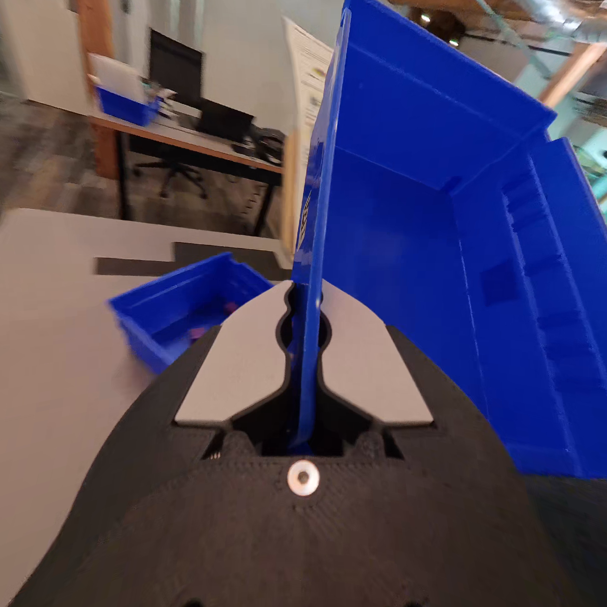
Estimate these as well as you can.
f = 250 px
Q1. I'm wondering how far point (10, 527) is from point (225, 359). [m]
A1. Around 0.351 metres

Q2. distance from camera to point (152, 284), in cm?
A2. Around 36.0 centimetres

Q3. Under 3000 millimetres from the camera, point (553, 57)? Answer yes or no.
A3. No

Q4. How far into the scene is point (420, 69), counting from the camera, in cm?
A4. Around 20.8 centimetres

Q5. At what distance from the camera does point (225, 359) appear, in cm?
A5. Around 8.0 centimetres

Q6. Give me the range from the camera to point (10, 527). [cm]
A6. Around 23.7 centimetres

